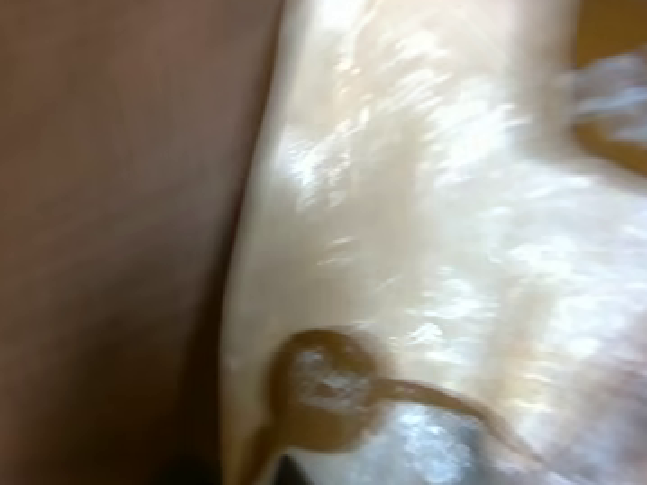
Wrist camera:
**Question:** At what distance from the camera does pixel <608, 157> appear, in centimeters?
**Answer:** about 16.7 cm

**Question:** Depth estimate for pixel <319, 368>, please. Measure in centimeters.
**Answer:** about 15.1 cm

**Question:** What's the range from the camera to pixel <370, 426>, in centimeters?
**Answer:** about 15.0 cm

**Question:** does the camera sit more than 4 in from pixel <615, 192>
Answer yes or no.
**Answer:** yes

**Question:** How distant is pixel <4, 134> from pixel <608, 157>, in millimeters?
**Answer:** about 162 mm

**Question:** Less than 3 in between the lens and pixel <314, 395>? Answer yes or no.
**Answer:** no

